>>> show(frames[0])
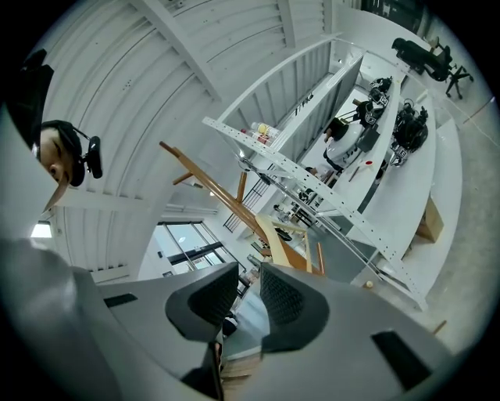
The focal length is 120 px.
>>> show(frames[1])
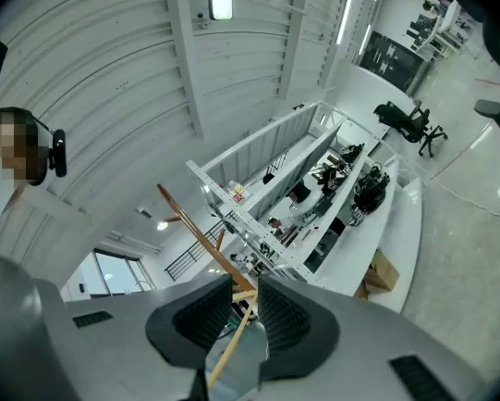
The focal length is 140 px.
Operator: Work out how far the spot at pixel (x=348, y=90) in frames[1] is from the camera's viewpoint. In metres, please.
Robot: It's 3.31 meters away.
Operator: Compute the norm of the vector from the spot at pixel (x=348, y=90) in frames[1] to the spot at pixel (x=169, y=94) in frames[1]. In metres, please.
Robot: Close to 5.23 meters.
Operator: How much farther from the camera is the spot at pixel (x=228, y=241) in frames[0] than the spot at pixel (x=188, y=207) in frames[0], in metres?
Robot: I'd say 1.34 meters.
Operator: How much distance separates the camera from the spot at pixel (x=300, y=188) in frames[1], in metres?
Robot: Around 1.30 meters.
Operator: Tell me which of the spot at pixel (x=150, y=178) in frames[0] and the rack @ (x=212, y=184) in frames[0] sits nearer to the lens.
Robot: The rack @ (x=212, y=184) in frames[0], it seems.
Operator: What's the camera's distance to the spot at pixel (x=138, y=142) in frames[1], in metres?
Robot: Looks like 1.25 meters.
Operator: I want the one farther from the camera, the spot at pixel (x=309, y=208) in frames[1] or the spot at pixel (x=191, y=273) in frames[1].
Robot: I'd go with the spot at pixel (x=191, y=273) in frames[1].
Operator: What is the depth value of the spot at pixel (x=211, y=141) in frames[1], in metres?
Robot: The spot at pixel (x=211, y=141) in frames[1] sits about 2.14 meters away.
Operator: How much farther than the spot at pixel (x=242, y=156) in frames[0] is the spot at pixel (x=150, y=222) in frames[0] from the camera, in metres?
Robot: Approximately 0.43 meters.
